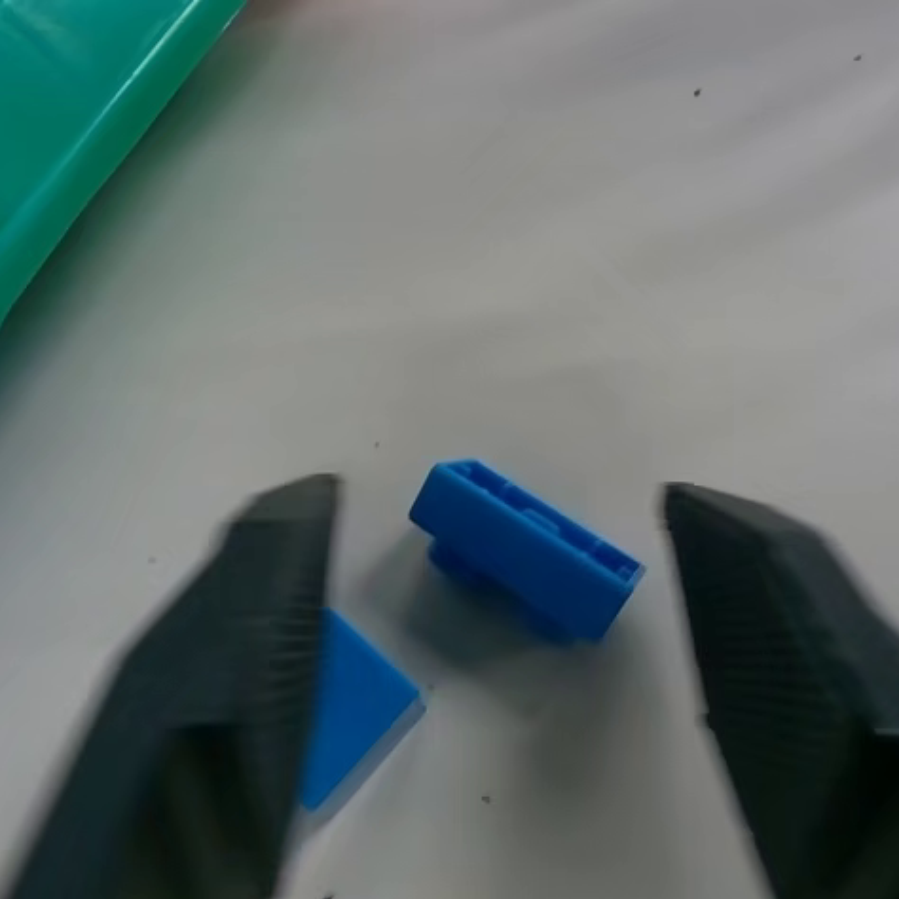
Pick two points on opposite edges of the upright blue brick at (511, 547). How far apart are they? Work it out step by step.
True size ≈ 3.3 cm
Opposite edges: (420, 489), (617, 614)
Apparent size = √((617 - 420)² + (614 - 489)²) = 233 px
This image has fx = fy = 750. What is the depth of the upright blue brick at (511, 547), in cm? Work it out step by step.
Distance = focal length × true size / apparent size = 750 × 3.3 / 233 = 10.6 cm
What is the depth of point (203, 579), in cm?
8.0
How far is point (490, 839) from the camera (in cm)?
10.0
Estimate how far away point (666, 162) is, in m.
0.148
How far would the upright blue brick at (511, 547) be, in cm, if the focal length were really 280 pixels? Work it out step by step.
Distance = focal length × true size / apparent size = 280 × 3.3 / 233 = 4.0 cm
